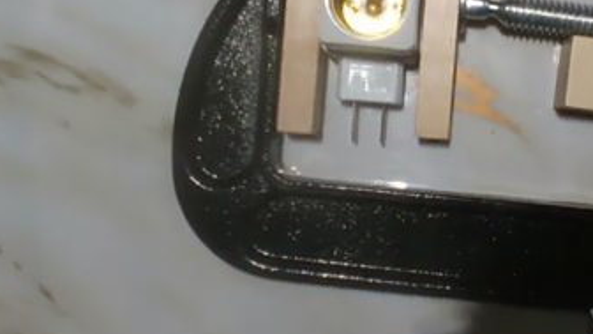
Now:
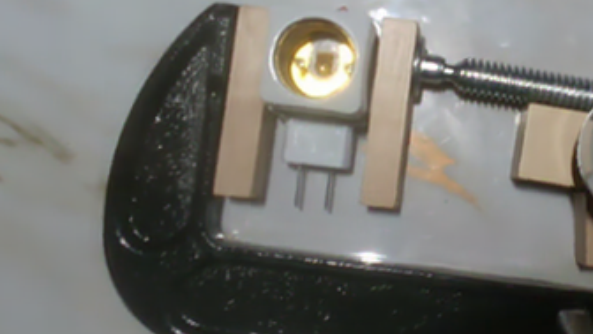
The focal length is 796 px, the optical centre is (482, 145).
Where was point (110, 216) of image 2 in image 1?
[178, 155]
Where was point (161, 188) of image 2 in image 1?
[225, 127]
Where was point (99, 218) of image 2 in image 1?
[167, 158]
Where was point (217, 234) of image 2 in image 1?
[279, 169]
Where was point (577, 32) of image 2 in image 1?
out of view
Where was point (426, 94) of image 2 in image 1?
[469, 31]
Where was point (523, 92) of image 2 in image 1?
[566, 25]
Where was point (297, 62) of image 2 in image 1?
[348, 3]
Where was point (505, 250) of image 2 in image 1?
[551, 177]
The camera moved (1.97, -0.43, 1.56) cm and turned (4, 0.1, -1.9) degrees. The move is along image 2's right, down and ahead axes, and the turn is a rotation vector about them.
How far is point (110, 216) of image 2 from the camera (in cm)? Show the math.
Match in image 1: (178, 155)
Lens distortion: small
Corrected for the turn = (178, 155) rotated by (-4, -0.1, 1.9) degrees = (174, 201)
Shift in x = 174 − 110 = 64 px
Pixels from centre = 174 − 482 = -308 px
Depth = (focal length × move right − pixels from centre × move ahead) / shift = (796 × 1.97 − (-308) × 1.56) / 64 = (1568.12 − (-480.48)) / 64 = 2048.6 / 64 = 32.0 cm
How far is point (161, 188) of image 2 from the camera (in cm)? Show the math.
Match in image 1: (225, 127)
Lens distortion: small
Corrected for the turn = (225, 127) rotated by (-4, -0.1, 1.9) degrees = (223, 174)
Shift in x = 223 − 161 = 62 px
Pixels from centre = 223 − 482 = -259 px
Depth = (focal length × move right − pixels from centre × move ahead) / shift = (796 × 1.97 − (-259) × 1.56) / 62 = (1568.12 − (-404.04)) / 62 = 1972.16 / 62 = 31.8 cm
